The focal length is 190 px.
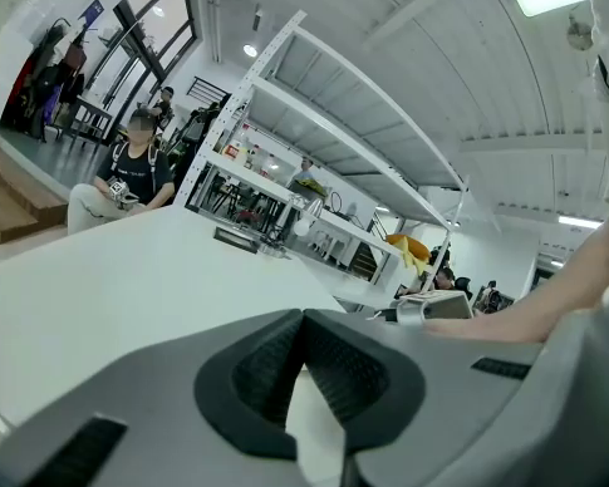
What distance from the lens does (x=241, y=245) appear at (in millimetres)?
585

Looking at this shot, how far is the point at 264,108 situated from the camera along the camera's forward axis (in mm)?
898

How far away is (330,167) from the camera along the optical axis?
144.8 centimetres

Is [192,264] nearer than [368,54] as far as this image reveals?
Yes

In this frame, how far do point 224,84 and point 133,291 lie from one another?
723.8 cm

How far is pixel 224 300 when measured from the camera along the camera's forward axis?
292 mm

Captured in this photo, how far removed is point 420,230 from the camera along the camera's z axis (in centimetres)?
185.0

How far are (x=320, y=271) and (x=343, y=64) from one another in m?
1.292

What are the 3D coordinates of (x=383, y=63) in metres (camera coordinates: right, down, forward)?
(0.812, -1.749, 1.288)

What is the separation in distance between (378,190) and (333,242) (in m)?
2.686

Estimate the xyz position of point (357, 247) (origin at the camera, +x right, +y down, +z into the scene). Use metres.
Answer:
(1.132, 0.108, 4.025)

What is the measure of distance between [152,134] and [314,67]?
3.642 ft

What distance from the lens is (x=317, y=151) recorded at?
1238 mm

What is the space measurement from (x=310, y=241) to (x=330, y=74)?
13.768 ft

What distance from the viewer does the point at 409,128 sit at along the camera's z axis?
1052 millimetres

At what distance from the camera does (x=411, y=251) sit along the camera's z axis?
135.4 centimetres

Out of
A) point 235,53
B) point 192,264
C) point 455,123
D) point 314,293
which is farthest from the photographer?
point 235,53

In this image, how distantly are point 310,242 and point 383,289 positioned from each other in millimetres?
3155

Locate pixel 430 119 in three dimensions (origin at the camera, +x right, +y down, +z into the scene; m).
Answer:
(1.555, -1.447, 1.752)

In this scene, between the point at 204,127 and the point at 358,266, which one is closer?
the point at 204,127

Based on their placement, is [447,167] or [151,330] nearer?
[151,330]

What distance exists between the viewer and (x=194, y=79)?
421.0 cm

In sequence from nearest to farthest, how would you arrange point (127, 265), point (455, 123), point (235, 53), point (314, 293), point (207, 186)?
1. point (127, 265)
2. point (314, 293)
3. point (207, 186)
4. point (455, 123)
5. point (235, 53)
